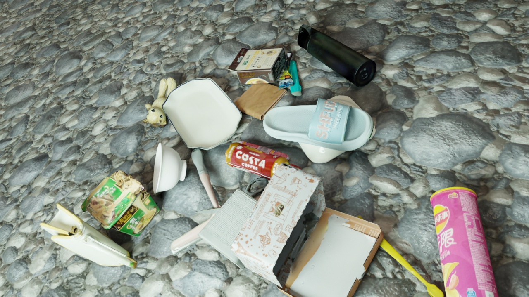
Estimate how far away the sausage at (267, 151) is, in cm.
87.0
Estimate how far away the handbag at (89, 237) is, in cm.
75.9
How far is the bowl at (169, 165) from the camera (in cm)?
88.3
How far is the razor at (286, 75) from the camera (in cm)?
100.3
